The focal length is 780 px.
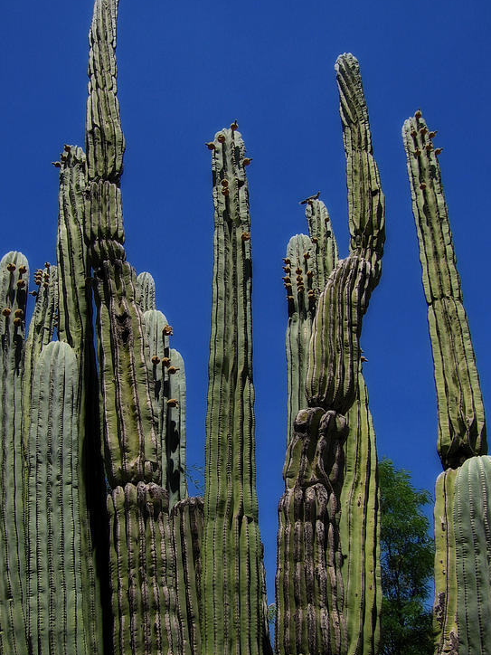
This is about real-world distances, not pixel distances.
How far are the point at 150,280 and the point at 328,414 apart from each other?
3.01 metres

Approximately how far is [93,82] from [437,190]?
2.64 metres

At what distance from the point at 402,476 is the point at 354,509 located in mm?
8704

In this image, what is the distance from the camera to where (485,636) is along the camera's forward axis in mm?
3781

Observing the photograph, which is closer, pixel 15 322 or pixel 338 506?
pixel 338 506

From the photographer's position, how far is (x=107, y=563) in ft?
14.6

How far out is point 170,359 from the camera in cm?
588

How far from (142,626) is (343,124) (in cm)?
389

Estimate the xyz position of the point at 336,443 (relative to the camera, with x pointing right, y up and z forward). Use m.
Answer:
(0.52, -0.66, 4.45)

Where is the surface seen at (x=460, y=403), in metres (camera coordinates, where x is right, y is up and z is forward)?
(1.36, -0.48, 4.98)

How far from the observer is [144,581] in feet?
12.9

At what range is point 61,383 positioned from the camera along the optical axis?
4.49 m

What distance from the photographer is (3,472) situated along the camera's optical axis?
459 cm

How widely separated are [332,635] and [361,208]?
2.85 m

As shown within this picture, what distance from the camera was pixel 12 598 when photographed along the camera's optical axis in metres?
4.06

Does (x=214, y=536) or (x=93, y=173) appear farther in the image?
(x=93, y=173)

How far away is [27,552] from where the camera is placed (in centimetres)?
405

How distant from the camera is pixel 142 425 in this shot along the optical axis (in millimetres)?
4359

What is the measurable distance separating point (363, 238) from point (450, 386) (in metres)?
1.15

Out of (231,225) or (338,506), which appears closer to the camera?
(338,506)

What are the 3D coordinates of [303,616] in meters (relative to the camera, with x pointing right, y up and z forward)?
(0.30, -1.48, 3.95)
